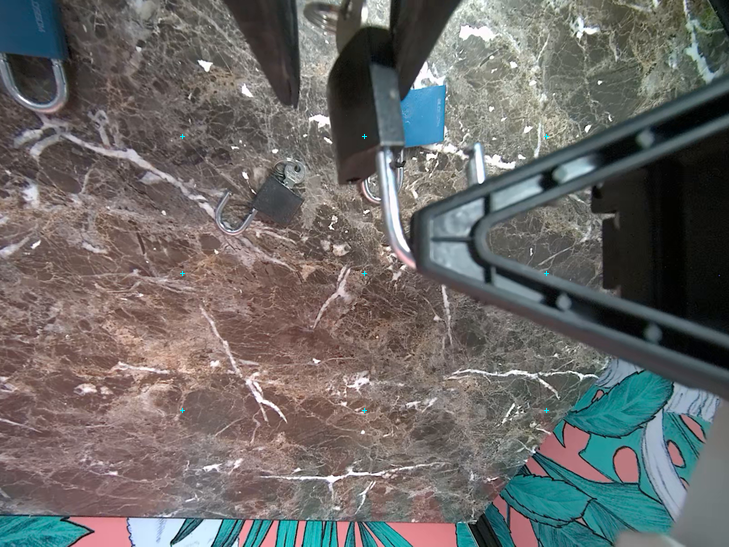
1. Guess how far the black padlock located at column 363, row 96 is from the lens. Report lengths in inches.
2.9 inches
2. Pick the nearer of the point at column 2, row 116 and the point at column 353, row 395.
the point at column 2, row 116
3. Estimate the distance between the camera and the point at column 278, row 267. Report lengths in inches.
10.6 inches
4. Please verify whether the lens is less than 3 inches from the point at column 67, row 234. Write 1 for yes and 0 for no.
0
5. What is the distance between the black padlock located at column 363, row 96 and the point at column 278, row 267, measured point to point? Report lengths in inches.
8.4 inches
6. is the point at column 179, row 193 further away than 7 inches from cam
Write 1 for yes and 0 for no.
1
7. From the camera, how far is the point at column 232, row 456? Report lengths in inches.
13.9 inches
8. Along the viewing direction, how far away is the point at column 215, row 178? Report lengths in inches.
8.8 inches
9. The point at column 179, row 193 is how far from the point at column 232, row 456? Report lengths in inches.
11.4 inches
